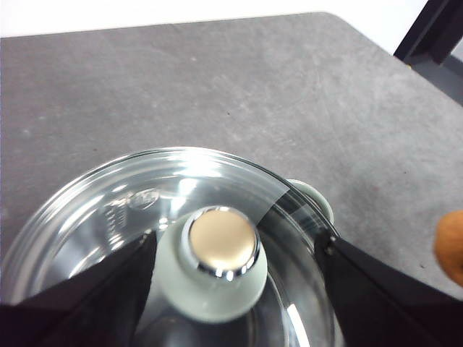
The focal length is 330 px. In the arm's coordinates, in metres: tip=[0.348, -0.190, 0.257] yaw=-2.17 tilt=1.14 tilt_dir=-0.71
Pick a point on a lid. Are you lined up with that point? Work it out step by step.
Lid: at (236, 276)
Spot straight below the gripper: (207, 311)
Gap right in the picture ≈ 0.012 m
Gap up in the picture ≈ 0.011 m
Picture right, in the arm's axes = (cos(yaw), sin(yaw)) = (cos(-2.17), sin(-2.17)) = (-0.564, -0.826)
Picture up, in the arm's axes = (-sin(yaw), cos(yaw)) = (0.826, -0.564)
Move = gap right · picture right + gap up · picture up = 0.012 · (-0.564, -0.826) + 0.011 · (0.826, -0.564) = (0.002, -0.016) m
Goal = tip + move = (0.348, -0.190) + (0.002, -0.016) = (0.350, -0.206) m
Distance to move = √(0.002² + (-0.016)²) = 0.016 m
Lined up (within 0.02 m)? 0.016 < 0.02, so yes
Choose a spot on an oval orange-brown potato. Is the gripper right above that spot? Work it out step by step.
Oval orange-brown potato: at (451, 240)
Spot straight below the gripper: (207, 311)
Gap right in the picture ≈ 0.167 m
Gap up in the picture ≈ 0.056 m
Picture right, in the arm's axes = (cos(yaw), sin(yaw)) = (cos(-2.17), sin(-2.17)) = (-0.564, -0.826)
Picture up, in the arm's axes = (-sin(yaw), cos(yaw)) = (0.826, -0.564)
Move = gap right · picture right + gap up · picture up = 0.167 · (-0.564, -0.826) + 0.056 · (0.826, -0.564) = (-0.048, -0.170) m
Goal = tip + move = (0.348, -0.190) + (-0.048, -0.170) = (0.300, -0.360) m
Distance to move = √((-0.048)² + (-0.170)²) = 0.177 m
Lined up (within 0.02 m)? 0.177 ≥ 0.02, so no
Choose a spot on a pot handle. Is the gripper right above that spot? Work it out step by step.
Pot handle: at (306, 188)
Spot straight below the gripper: (207, 311)
Gap right in the picture ≈ 0.097 m
Gap up in the picture ≈ 0.144 m
Picture right, in the arm's axes = (cos(yaw), sin(yaw)) = (cos(-2.17), sin(-2.17)) = (-0.564, -0.826)
Picture up, in the arm's axes = (-sin(yaw), cos(yaw)) = (0.826, -0.564)
Move = gap right · picture right + gap up · picture up = 0.097 · (-0.564, -0.826) + 0.144 · (0.826, -0.564) = (0.064, -0.161) m
Goal = tip + move = (0.348, -0.190) + (0.064, -0.161) = (0.412, -0.351) m
Distance to move = √(0.064² + (-0.161)²) = 0.173 m
Lined up (within 0.02 m)? 0.173 ≥ 0.02, so no
